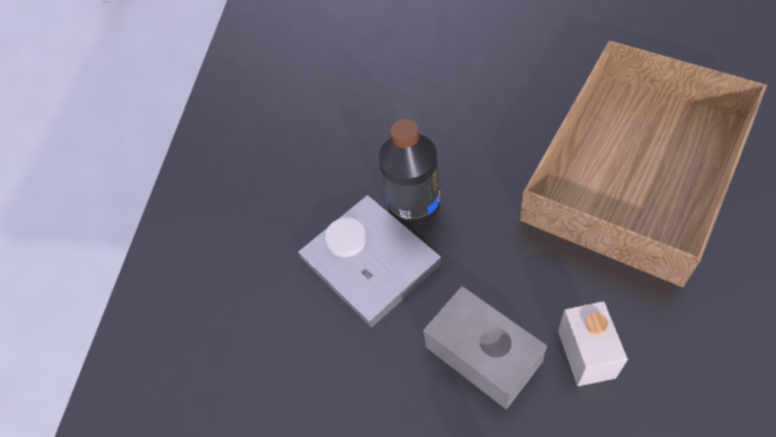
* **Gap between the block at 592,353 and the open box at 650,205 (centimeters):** 9
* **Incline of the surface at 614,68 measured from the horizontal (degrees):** 90
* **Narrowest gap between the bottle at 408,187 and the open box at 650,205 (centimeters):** 10
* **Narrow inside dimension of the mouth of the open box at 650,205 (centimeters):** 19
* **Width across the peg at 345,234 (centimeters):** 5
